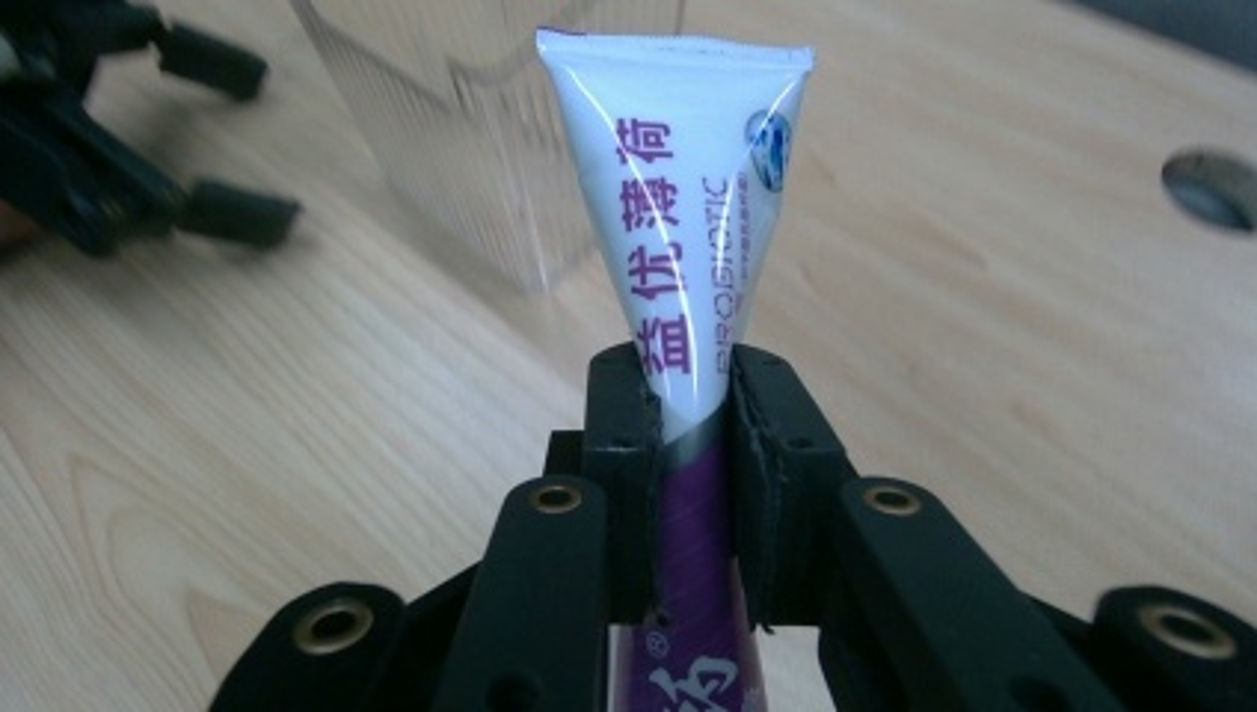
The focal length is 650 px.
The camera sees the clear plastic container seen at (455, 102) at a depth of 7.2 in.
